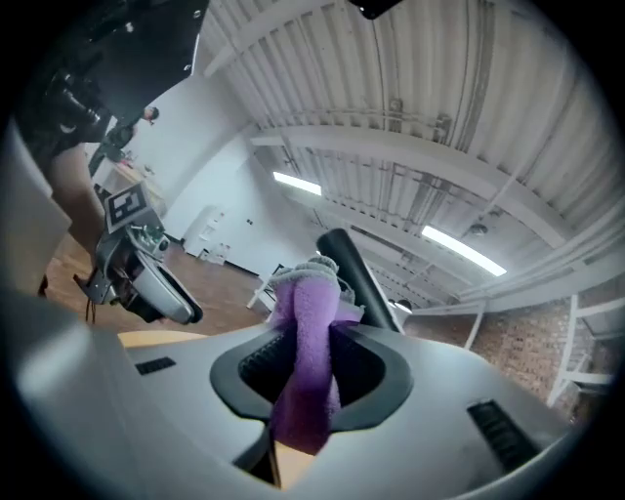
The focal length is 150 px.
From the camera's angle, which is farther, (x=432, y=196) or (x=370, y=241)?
(x=370, y=241)

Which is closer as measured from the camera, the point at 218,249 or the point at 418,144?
the point at 418,144

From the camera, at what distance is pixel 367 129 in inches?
56.89

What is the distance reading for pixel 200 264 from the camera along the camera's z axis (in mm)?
2510

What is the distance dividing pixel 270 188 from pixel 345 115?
9.009ft

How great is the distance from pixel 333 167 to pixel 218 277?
3105mm

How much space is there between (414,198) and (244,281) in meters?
4.084

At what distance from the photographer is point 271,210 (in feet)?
13.543

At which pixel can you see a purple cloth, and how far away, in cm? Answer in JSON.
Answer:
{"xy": [305, 343], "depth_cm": 8.6}

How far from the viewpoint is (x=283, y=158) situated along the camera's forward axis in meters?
3.109

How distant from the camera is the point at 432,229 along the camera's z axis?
1.415m

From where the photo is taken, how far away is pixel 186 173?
6.626 ft

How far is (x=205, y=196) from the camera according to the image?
2409 mm

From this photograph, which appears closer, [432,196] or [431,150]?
[431,150]

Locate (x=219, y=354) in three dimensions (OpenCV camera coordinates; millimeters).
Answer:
(-47, 53, 55)

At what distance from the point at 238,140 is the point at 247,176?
2.825 feet

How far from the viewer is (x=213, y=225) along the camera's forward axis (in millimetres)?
2638

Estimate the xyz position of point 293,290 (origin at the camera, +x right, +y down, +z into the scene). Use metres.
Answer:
(-0.015, 0.032, 0.103)
